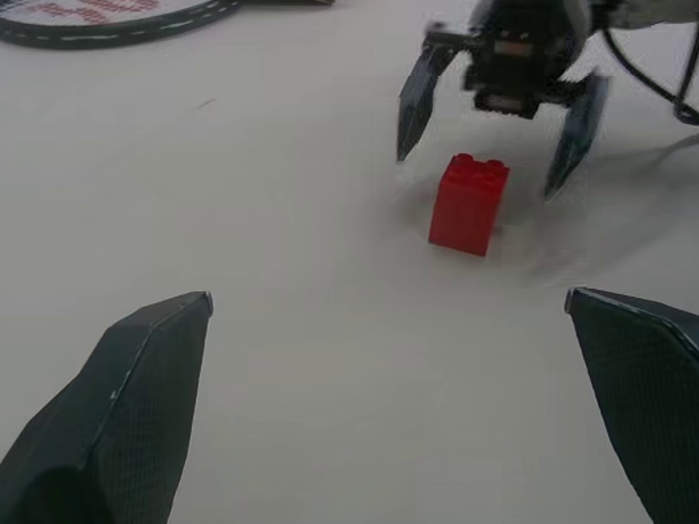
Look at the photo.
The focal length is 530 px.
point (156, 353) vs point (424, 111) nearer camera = point (156, 353)
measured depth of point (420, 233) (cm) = 28.9
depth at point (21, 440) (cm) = 5.8
